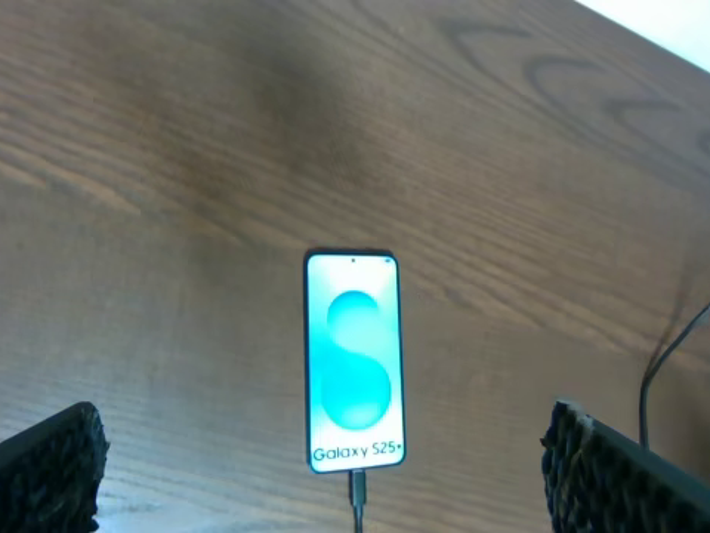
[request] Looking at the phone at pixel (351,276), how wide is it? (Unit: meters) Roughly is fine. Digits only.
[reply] 0.07
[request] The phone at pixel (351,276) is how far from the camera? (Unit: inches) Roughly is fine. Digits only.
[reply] 14
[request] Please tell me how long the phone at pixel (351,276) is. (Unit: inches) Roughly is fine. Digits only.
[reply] 6
